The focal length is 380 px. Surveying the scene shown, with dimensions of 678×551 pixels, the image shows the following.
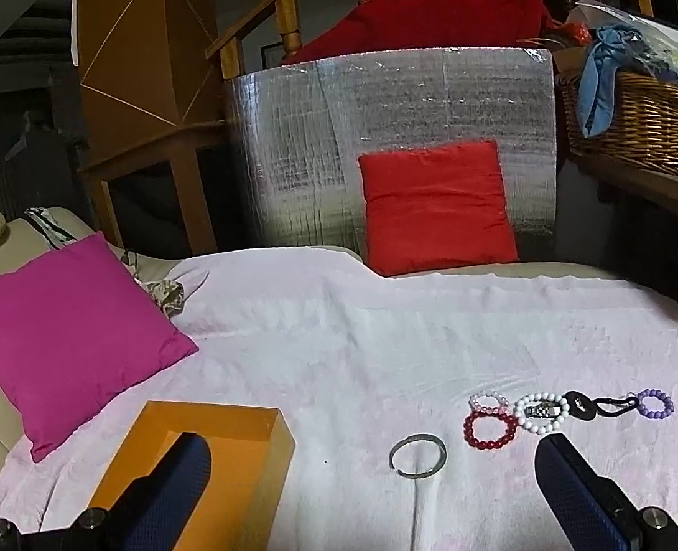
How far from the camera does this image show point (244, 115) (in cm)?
113.6

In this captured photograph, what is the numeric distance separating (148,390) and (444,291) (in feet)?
1.941

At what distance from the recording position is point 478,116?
40.14 inches

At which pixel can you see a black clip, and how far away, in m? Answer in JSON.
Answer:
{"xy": [613, 403], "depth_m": 0.376}

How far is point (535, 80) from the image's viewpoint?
91.0 centimetres

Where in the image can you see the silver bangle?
(419, 456)

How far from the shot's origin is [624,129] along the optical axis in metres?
0.616

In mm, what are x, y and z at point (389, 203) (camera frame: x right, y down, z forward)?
(139, -203, 1050)

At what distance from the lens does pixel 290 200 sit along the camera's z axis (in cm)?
124.1

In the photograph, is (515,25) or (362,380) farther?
(515,25)

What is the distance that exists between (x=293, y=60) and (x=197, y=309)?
2.660 feet

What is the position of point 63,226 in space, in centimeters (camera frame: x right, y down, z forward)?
(-83.2, -17.6, 93.2)

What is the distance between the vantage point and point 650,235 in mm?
889

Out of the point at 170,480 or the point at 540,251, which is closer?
the point at 170,480

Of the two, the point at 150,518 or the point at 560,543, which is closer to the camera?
the point at 150,518

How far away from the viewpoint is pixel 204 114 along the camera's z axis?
1.090 meters

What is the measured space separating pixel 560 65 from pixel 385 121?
538 millimetres

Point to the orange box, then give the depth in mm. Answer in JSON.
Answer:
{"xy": [222, 461], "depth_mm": 404}

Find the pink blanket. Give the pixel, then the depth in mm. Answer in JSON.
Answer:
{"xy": [345, 347], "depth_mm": 617}

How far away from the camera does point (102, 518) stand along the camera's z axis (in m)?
0.060

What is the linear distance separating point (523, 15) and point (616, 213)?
2.343 feet
